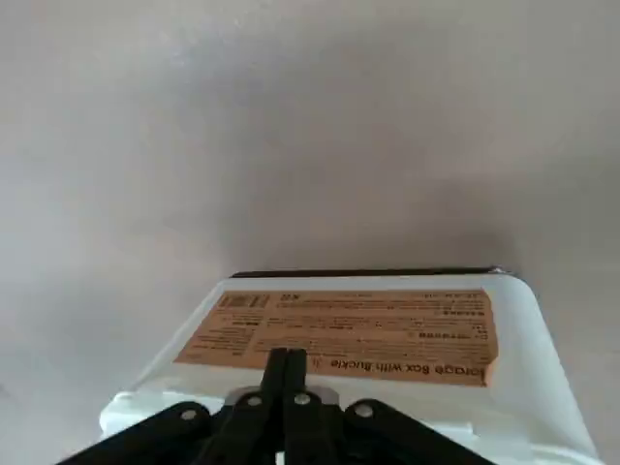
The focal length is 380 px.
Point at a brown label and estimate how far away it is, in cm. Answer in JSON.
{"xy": [433, 336], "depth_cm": 16.9}
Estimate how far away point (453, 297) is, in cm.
19.1
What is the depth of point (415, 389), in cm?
14.3
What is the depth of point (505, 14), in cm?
14.6
